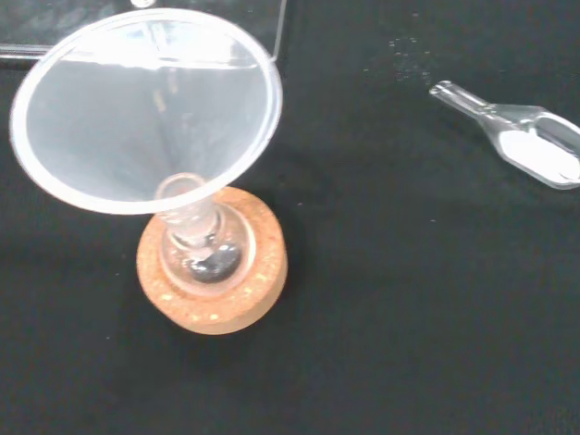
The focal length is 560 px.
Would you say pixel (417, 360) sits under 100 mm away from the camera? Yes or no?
No
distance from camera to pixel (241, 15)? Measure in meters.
0.406 m
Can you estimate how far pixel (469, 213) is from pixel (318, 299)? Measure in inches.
4.0 in
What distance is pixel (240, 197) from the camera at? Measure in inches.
13.0 in
